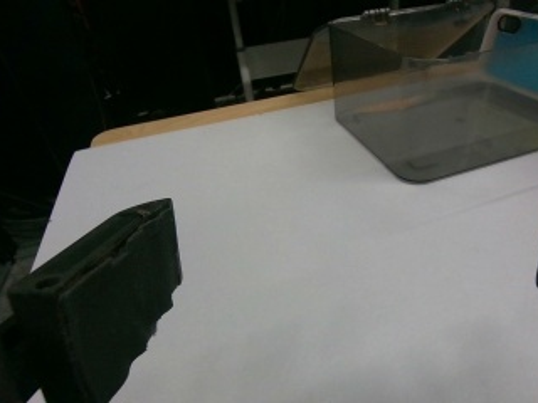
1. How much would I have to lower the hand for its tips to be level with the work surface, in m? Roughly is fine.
The tips are 0.10m up.
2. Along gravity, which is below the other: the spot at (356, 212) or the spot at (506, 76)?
It's the spot at (356, 212).
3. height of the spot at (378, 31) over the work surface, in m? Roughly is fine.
It's 0.08m up.
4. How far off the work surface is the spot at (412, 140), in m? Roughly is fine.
It's 0.04m up.
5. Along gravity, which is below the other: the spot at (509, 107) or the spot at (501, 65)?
The spot at (509, 107) is lower.
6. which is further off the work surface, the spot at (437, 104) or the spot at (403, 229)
It's the spot at (437, 104).
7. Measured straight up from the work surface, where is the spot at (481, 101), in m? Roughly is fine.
Its height is 0.06m.
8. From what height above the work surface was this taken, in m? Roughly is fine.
The camera is at 0.17m.
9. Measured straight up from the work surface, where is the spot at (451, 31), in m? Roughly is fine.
Its height is 0.07m.
